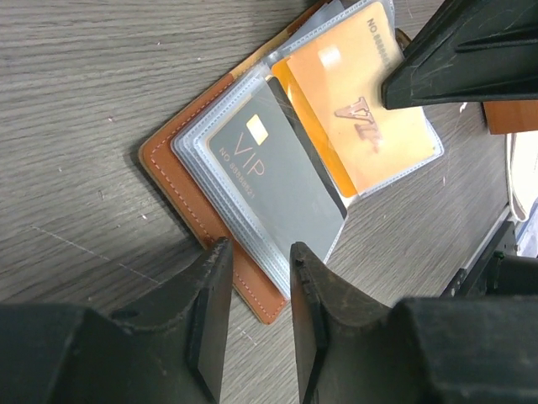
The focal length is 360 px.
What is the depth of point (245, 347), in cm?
16.8
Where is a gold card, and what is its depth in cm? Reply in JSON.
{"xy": [373, 140], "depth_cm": 18.0}
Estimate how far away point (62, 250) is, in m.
0.114
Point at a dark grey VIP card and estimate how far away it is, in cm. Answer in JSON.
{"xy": [261, 147], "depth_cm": 15.3}
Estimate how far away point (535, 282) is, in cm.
36.6
